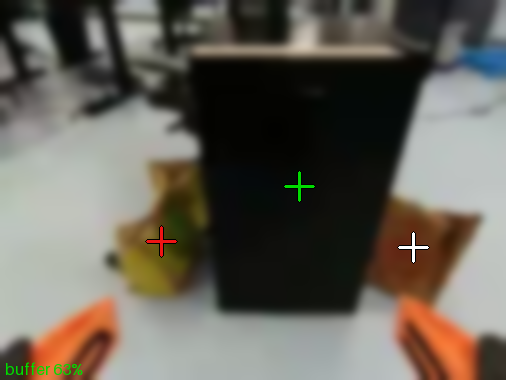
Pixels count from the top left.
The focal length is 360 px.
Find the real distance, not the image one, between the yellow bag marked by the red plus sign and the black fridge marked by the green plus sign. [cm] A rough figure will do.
54

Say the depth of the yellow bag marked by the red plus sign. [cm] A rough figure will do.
117

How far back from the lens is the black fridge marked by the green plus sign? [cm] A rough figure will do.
84

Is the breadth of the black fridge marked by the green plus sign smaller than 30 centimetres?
Nope.

